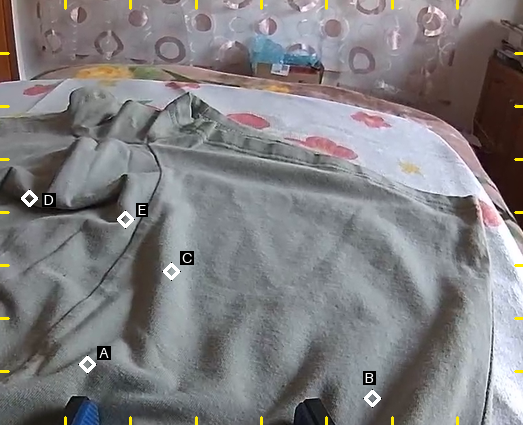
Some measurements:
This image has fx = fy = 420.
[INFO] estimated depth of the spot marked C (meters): 0.163
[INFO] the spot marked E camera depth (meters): 0.190
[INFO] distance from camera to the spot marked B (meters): 0.125
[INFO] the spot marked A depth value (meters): 0.117
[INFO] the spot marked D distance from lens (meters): 0.194
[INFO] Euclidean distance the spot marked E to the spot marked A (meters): 0.084
